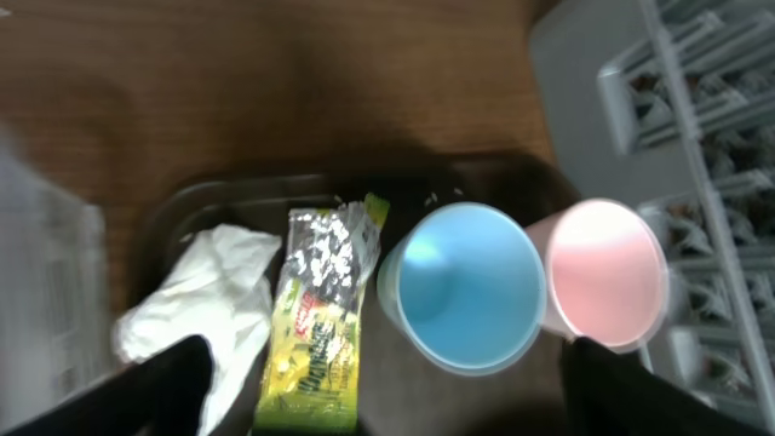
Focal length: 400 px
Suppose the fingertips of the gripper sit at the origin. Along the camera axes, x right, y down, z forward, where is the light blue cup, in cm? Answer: (4.5, 0.7, 14.8)
